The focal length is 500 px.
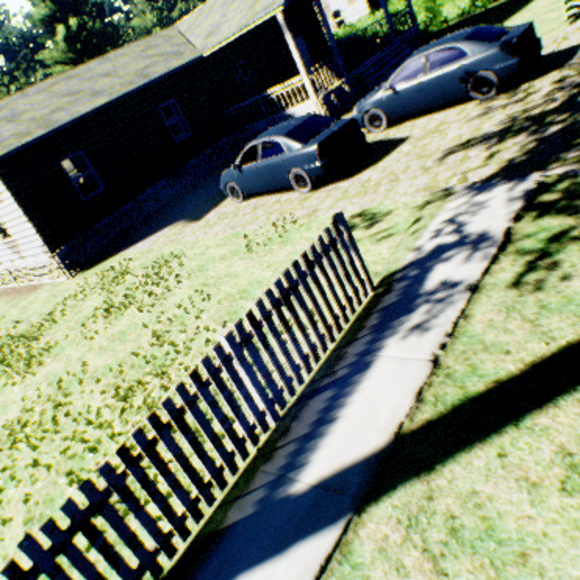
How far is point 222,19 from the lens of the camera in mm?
20765

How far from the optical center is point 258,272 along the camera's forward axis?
32.0 feet

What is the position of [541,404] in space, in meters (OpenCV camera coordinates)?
(2.04, 0.94, 4.40)

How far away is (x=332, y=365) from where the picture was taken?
604 centimetres

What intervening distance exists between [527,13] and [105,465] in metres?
23.3

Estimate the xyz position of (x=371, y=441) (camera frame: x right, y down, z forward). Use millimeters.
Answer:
(728, 1407, 4785)

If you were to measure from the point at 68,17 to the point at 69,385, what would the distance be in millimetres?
57794

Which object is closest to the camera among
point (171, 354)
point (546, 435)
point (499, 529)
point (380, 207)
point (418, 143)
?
point (499, 529)

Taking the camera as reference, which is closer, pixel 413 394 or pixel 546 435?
pixel 546 435

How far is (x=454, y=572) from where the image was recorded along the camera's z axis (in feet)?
11.5

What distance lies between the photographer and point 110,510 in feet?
13.5

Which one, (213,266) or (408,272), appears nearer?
(408,272)

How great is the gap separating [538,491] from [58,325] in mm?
11830

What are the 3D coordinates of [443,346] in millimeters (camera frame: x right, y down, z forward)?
(1590, 593, 5530)

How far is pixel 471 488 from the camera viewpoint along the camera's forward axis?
3987 millimetres

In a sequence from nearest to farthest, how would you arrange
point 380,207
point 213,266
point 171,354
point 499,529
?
point 499,529 → point 171,354 → point 380,207 → point 213,266

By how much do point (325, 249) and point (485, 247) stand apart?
212 centimetres

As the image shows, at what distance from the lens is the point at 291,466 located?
16.1ft

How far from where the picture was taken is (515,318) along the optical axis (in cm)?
544

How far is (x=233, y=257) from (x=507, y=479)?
8.11 m

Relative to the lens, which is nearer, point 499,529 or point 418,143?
point 499,529

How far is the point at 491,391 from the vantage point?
15.5 feet

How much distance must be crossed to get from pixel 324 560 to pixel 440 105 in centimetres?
1246
